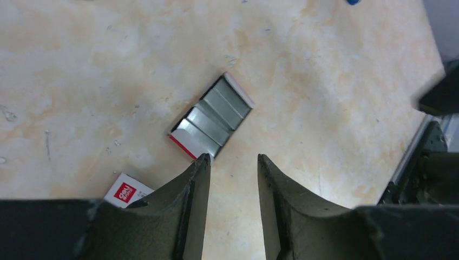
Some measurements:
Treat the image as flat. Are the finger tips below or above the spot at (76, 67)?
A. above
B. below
B
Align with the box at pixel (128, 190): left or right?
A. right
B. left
B
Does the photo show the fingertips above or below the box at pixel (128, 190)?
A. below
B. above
B
